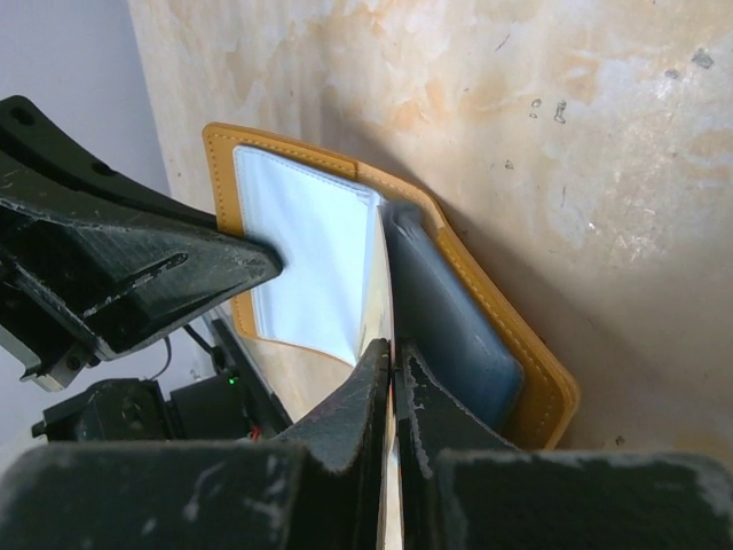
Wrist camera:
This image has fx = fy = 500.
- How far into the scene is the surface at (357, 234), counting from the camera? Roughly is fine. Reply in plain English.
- From the lens, the surface at (357, 234) is about 16 cm away.
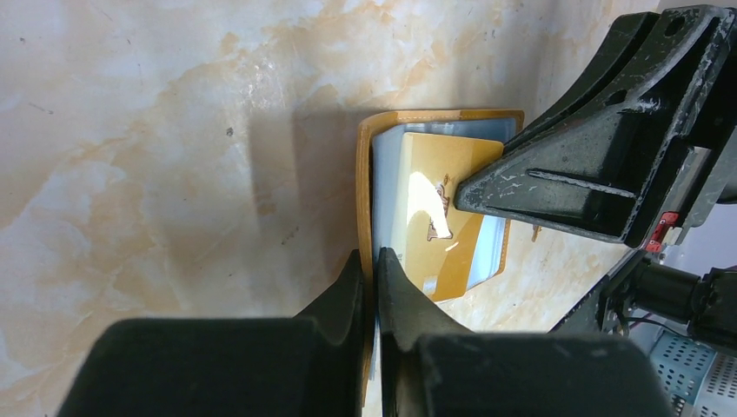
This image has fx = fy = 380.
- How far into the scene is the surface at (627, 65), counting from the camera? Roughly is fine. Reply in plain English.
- From the lens, the surface at (627, 65) is about 16 cm away.
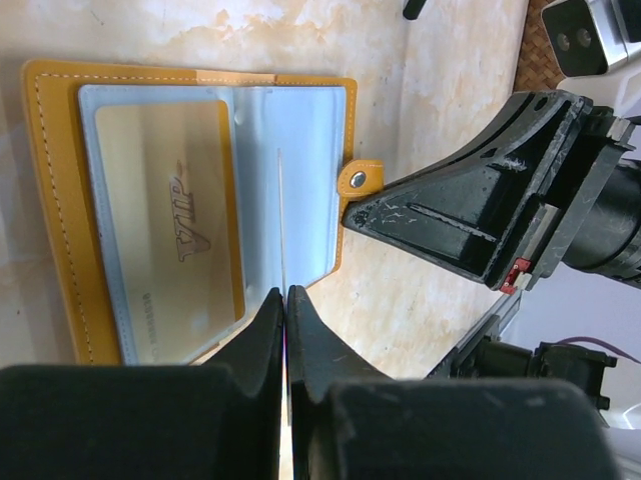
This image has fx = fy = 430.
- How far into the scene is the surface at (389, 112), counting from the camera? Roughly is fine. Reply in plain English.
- From the lens, the surface at (389, 112) is about 28 cm away.
